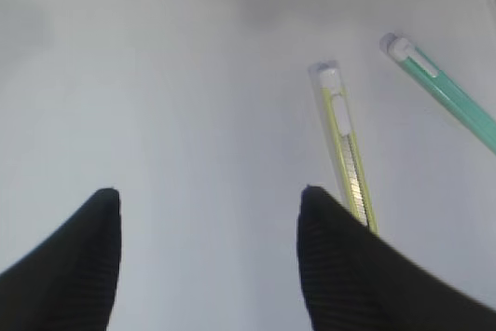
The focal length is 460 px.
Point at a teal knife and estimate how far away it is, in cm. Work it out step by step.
Position in the image: (447, 90)
Endpoints: (437, 100), (454, 82)
Span in pixels = sqrt((454 - 437)^2 + (100 - 82)^2) = 25 px
True span ≈ 1.7 cm
Depth = focal length * true span / span in pixels = 460 * 1.7 / 25 = 31.3 cm
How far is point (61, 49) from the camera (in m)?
0.31
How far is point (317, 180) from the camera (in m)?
0.33
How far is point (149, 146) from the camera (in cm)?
31.9
